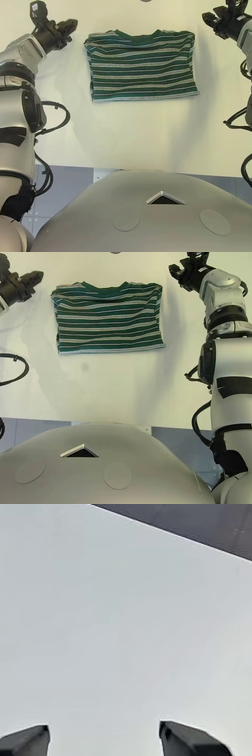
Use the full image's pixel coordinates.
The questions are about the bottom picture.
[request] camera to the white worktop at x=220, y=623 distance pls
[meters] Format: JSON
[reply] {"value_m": 0.272}
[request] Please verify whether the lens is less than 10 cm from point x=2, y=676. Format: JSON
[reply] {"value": false}
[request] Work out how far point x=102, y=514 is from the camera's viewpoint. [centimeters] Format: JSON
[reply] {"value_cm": 35.5}
